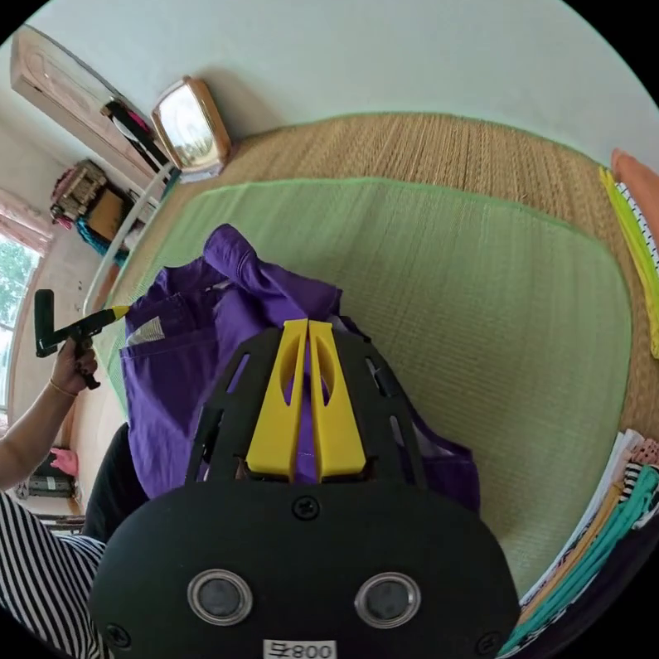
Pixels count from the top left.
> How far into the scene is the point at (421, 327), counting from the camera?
0.256 m.
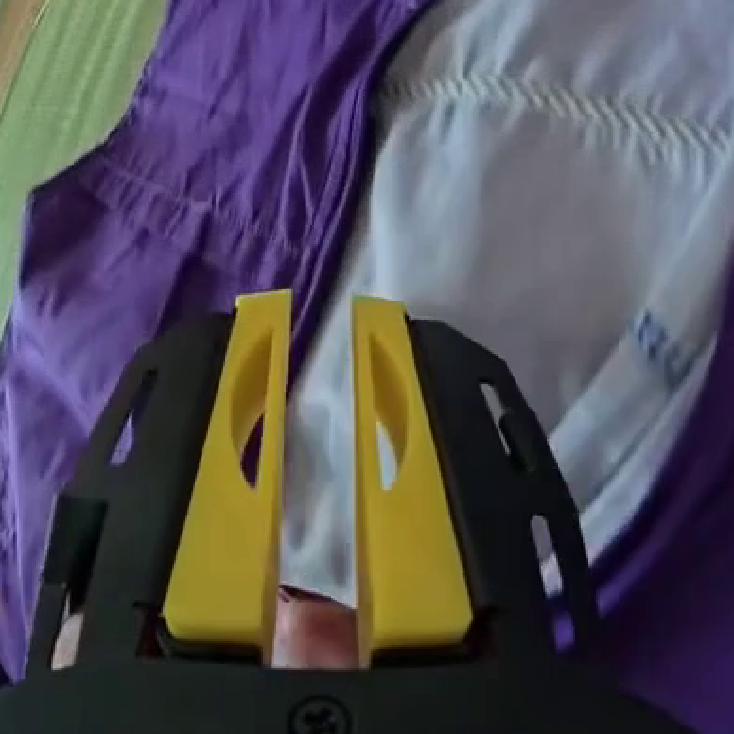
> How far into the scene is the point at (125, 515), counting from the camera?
0.070 m.
